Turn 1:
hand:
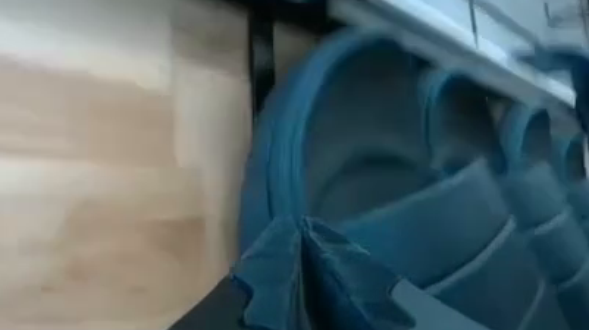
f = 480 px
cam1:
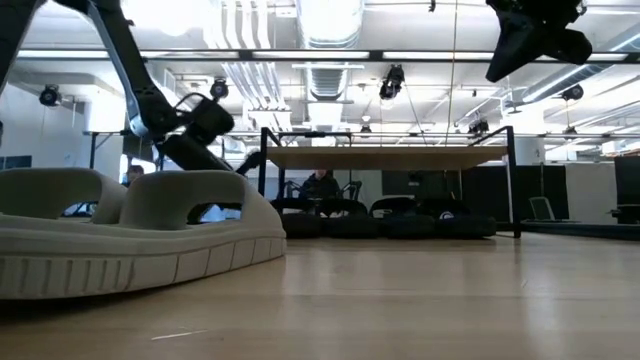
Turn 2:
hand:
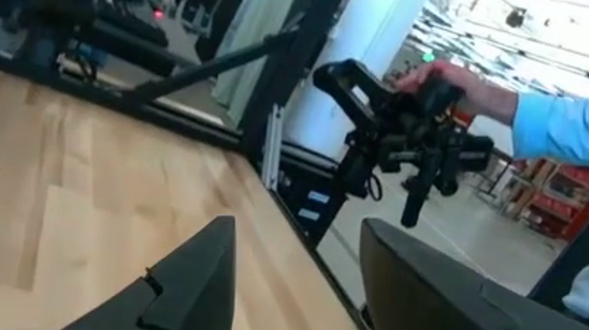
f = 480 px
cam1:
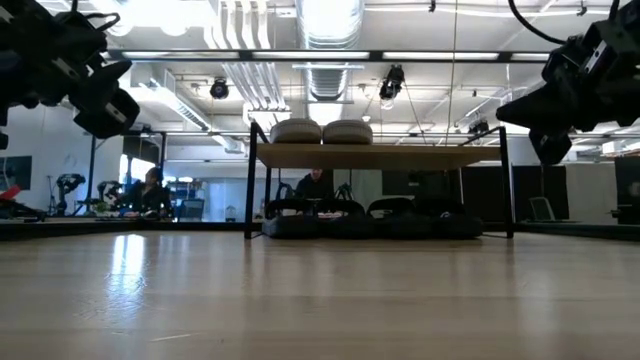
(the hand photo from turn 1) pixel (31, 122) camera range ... 10.4 centimetres
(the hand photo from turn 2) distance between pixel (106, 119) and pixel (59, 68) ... 10.3 centimetres
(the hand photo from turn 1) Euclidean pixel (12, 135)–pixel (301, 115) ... 7.7 centimetres
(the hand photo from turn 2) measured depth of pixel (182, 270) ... 7.6 centimetres
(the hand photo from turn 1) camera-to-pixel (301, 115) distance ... 14.1 centimetres
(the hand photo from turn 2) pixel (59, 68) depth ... 63.8 centimetres
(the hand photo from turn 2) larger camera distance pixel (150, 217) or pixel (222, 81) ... Pixel (222, 81)
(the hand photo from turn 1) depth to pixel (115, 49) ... 12.3 centimetres
